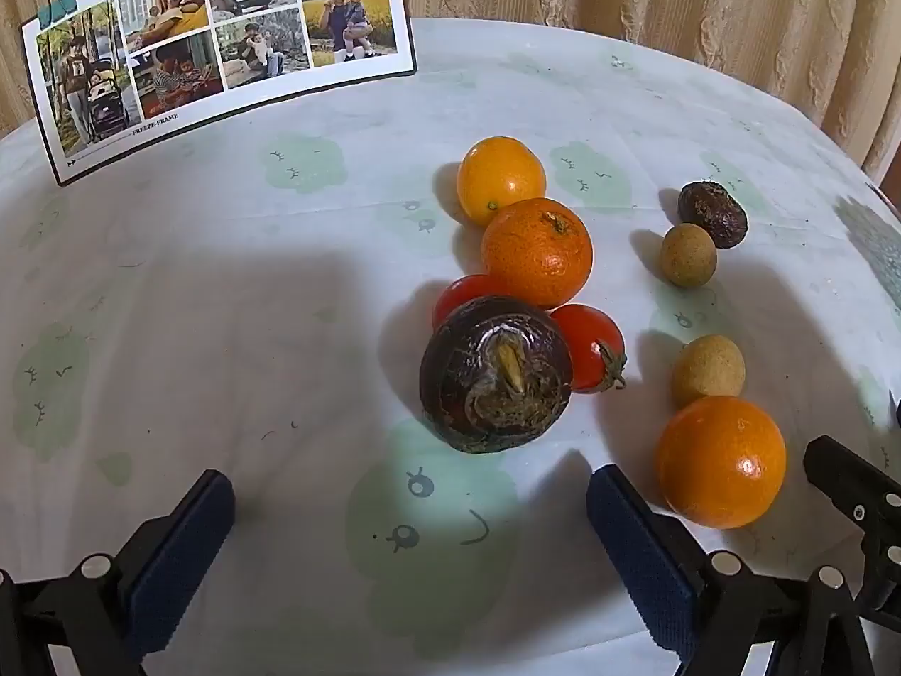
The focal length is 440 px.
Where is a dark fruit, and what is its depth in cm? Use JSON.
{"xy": [495, 375], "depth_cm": 9.7}
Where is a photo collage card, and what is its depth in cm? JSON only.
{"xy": [246, 19], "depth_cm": 22.8}
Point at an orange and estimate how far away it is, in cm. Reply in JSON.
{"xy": [499, 173], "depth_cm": 15.6}
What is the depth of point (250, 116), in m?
0.26
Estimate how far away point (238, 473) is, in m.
0.12
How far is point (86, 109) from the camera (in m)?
0.21
